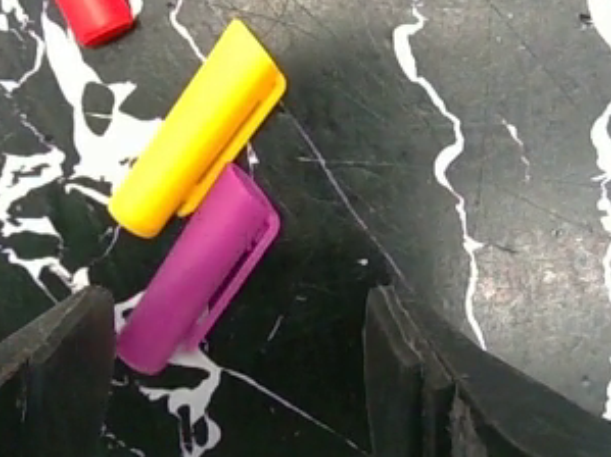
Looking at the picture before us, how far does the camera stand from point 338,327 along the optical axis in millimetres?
158

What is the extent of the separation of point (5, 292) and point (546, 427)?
0.114 meters

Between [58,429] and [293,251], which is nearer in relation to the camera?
[58,429]

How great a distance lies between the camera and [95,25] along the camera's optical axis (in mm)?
138

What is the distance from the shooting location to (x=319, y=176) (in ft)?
0.498

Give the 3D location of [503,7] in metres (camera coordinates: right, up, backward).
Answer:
(0.036, 0.040, -0.144)

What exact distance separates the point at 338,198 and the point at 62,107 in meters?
0.055

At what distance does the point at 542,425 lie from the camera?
8.2 centimetres

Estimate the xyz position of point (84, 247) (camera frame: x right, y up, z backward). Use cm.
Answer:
(-4.3, -0.4, -15.6)

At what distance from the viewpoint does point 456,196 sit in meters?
0.152

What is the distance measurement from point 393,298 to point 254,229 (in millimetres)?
29

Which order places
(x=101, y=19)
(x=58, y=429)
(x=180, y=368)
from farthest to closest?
(x=180, y=368)
(x=101, y=19)
(x=58, y=429)

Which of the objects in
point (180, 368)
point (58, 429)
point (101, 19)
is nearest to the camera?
point (58, 429)

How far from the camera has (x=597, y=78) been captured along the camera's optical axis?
0.147 meters

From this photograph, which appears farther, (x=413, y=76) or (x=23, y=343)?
(x=413, y=76)

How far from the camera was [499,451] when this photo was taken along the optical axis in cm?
7.1

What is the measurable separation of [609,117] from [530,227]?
2.5cm

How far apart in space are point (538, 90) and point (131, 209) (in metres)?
0.077

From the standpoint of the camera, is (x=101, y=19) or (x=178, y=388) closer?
(x=101, y=19)

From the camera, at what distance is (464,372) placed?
0.098 meters

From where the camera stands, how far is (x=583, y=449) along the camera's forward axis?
0.237 feet

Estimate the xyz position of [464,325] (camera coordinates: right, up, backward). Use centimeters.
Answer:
(3.1, -1.9, -15.7)
